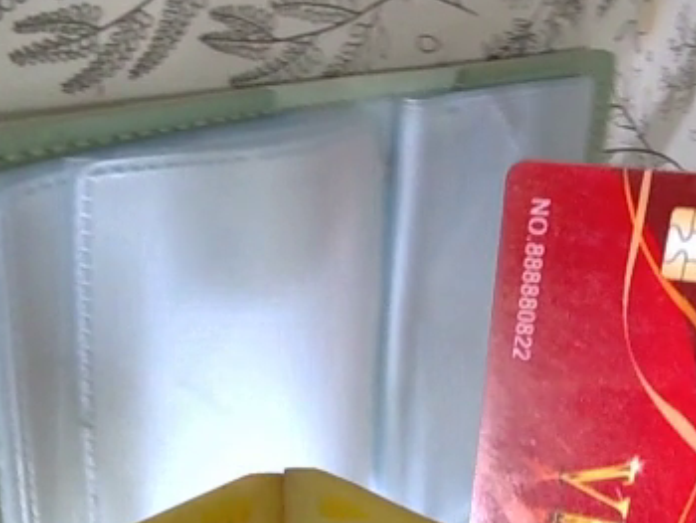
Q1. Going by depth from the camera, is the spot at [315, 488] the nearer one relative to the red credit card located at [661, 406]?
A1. Yes.

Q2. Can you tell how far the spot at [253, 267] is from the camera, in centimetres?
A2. 11.3 centimetres.

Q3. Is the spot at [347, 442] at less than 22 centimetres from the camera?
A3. Yes.

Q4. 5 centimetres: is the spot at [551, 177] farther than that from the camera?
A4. Yes.

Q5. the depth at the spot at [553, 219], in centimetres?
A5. Around 11.7 centimetres.

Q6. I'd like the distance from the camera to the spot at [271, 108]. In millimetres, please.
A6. Depth: 114 millimetres.

